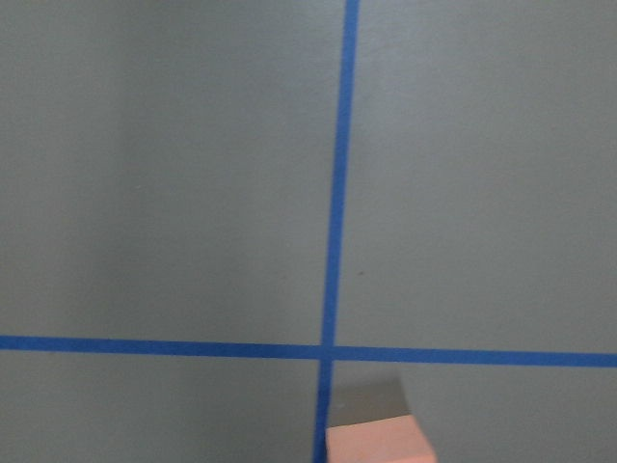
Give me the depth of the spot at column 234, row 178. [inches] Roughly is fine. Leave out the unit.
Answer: 13
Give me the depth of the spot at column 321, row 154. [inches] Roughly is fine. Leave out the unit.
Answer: 13
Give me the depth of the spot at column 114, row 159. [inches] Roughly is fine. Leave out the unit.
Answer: 12
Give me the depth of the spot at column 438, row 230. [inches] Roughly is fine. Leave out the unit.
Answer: 13
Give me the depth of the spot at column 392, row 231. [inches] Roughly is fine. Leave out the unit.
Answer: 13
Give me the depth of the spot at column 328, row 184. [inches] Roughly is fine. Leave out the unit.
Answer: 13
